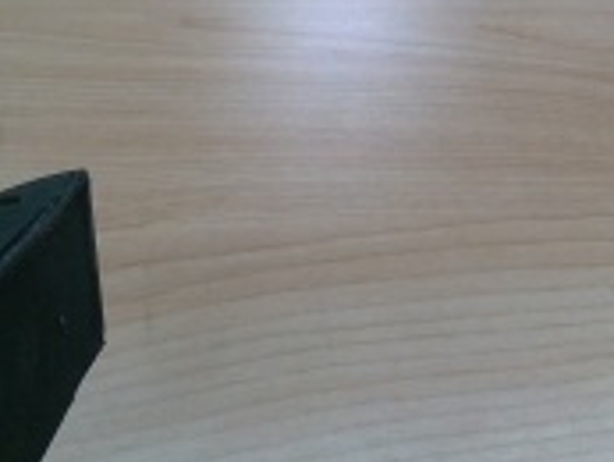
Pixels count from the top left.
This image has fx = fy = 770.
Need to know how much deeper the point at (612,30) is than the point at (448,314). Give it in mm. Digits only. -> 96
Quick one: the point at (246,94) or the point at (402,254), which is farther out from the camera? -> point at (246,94)
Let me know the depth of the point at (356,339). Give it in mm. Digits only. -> 207
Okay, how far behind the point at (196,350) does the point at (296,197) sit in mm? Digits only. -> 35
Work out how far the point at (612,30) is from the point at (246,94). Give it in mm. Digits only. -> 161
